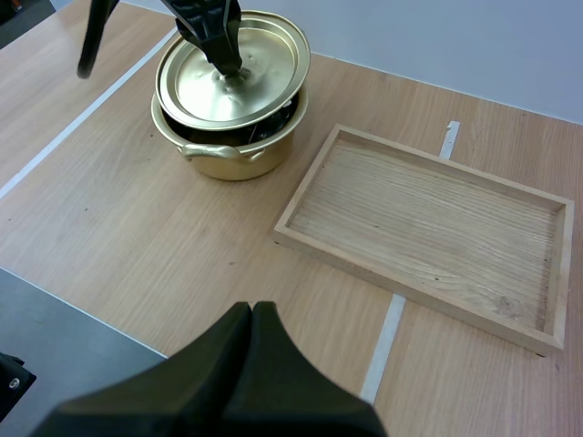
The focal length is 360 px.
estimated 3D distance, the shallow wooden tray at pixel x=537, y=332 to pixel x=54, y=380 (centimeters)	40.6
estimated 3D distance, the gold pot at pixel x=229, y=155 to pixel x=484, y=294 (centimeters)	26.7
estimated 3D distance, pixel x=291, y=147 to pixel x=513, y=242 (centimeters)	25.6
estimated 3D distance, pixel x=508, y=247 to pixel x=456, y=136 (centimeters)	15.8
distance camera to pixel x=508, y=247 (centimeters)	34.7
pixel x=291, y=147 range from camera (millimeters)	422
